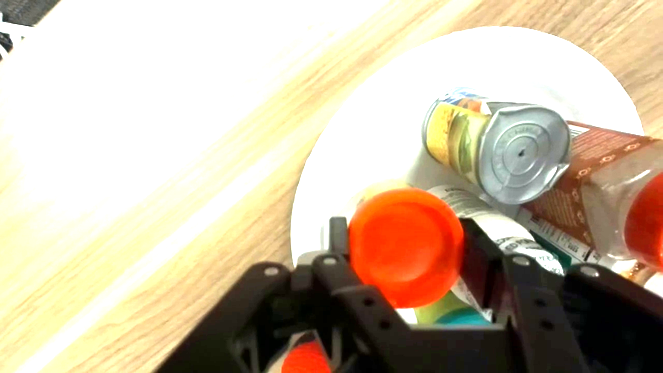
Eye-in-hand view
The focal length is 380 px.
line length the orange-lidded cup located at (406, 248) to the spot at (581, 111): 14.0cm.
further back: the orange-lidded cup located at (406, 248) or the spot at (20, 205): The spot at (20, 205).
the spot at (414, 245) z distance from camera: 16.0cm.
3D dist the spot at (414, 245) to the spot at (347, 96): 9.5cm.
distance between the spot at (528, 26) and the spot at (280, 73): 13.9cm.
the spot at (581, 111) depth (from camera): 21.5cm.
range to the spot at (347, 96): 21.1cm.
